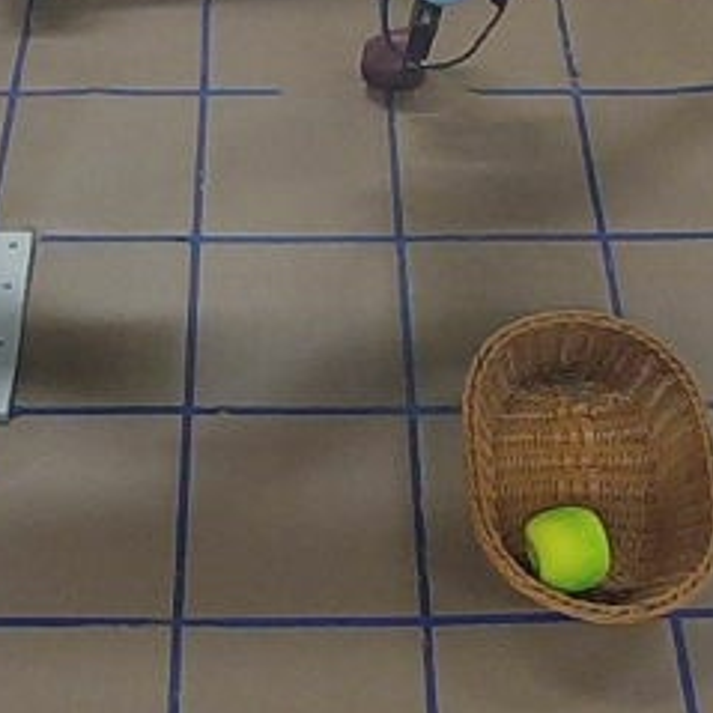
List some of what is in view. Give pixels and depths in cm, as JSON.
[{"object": "green apple", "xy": [568, 547], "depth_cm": 99.8}]
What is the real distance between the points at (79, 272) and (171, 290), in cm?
11.2
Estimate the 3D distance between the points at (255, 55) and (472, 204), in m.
0.375
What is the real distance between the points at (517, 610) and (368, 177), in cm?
58.2
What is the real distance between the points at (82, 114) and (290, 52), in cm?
29.1
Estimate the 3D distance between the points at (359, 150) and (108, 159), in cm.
31.1
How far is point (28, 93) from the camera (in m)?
1.424
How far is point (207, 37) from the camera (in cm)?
147.4
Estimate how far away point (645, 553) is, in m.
1.079
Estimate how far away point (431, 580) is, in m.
1.086
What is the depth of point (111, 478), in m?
1.144
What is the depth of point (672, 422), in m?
1.112
